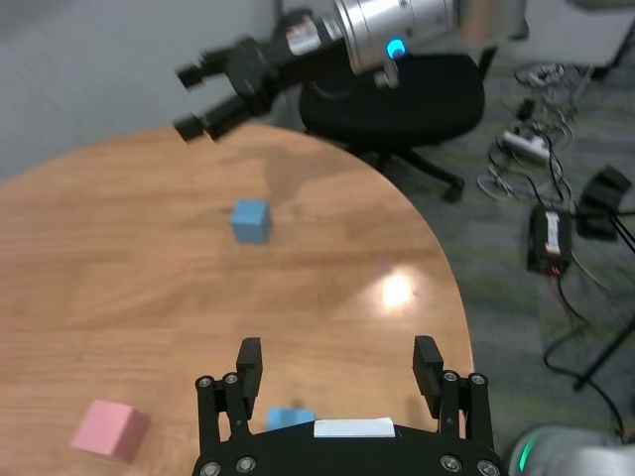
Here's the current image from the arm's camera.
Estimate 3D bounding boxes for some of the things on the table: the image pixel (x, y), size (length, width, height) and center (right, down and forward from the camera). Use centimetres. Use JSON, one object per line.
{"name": "pink cube", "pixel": [109, 429], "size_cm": [3.2, 3.0, 3.1], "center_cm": [-13.7, 13.3, 26.0]}
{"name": "blue cube", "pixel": [251, 220], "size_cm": [3.1, 2.9, 3.1], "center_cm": [-6.2, -1.3, 37.7]}

